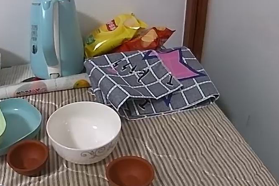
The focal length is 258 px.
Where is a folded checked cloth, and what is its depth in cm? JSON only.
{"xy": [151, 83], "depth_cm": 56.9}
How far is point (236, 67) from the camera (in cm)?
64.2
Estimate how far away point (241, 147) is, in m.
0.462
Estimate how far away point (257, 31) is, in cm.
52.9
